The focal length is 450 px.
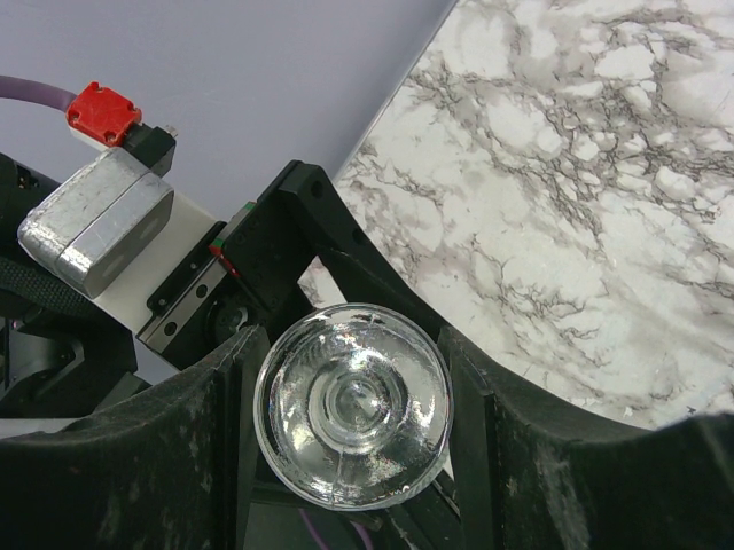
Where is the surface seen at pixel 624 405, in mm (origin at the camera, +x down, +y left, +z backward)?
(114, -228, -400)

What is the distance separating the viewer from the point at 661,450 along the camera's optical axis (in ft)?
0.121

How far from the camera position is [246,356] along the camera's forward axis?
11.4cm

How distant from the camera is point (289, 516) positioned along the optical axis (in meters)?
0.591

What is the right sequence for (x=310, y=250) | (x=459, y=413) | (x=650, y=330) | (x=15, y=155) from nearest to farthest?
(x=459, y=413)
(x=310, y=250)
(x=650, y=330)
(x=15, y=155)

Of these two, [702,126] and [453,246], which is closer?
[702,126]

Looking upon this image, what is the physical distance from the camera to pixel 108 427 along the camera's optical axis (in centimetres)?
6.9

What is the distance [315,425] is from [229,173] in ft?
1.869

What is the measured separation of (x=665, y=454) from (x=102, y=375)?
0.291 meters

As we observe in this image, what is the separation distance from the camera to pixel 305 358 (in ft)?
0.411

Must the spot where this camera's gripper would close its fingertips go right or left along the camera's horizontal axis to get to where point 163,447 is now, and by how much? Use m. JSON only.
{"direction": "left", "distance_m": 0.027}

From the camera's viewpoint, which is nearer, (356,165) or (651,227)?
(651,227)

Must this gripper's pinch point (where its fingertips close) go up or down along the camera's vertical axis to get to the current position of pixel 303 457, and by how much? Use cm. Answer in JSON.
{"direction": "down", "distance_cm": 2.8}

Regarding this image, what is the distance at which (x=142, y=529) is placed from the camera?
6.6cm

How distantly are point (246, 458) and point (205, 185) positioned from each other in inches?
22.38

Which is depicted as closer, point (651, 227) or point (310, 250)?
point (310, 250)

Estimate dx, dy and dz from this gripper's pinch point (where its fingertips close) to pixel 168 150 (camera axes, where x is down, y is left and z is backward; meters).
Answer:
(-0.063, 0.064, -0.004)

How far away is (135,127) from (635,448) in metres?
0.165

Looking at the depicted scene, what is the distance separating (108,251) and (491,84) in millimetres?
533

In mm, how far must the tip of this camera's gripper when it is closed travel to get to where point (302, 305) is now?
111

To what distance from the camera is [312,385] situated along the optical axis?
0.124m

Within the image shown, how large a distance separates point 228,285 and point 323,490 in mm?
111

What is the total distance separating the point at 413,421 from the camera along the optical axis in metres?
0.120

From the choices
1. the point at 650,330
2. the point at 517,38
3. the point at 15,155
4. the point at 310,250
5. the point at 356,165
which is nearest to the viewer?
the point at 310,250

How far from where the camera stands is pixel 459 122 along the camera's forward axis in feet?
1.884

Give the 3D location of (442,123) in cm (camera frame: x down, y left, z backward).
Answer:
(-20.4, -9.4, -59.0)

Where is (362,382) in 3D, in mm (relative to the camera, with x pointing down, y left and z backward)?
(29, 2, -123)
